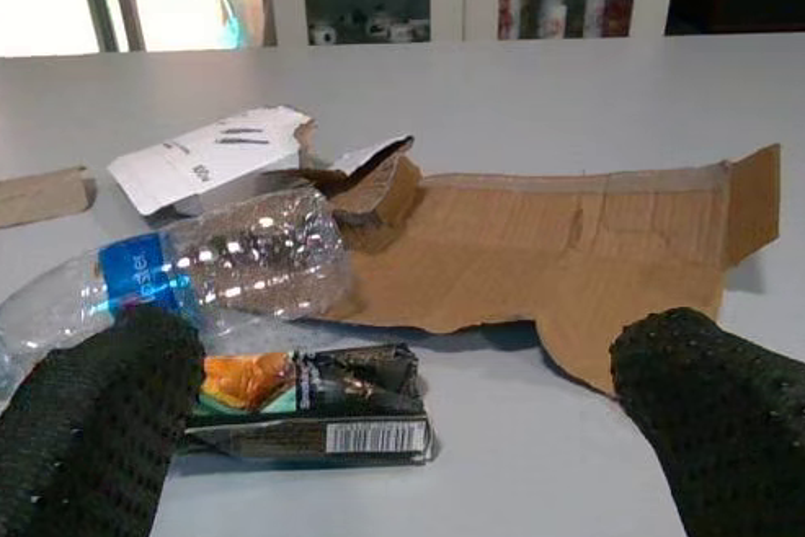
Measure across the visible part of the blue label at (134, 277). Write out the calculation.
Actual span ≈ 2.3 cm
Edge pixels: (107, 284), (170, 270)
Span in the image = √((170 - 107)² + (284 - 270)²) = 65 px
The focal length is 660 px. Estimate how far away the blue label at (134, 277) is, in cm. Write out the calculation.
Depth = focal length × actual span / span in the image = 660 × 2.3 / 65 = 23.4 cm
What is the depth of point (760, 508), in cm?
7.0
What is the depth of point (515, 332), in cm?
25.9
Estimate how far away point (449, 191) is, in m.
0.353
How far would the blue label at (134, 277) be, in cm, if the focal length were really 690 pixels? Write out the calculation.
Depth = focal length × actual span / span in the image = 690 × 2.3 / 65 = 24.4 cm
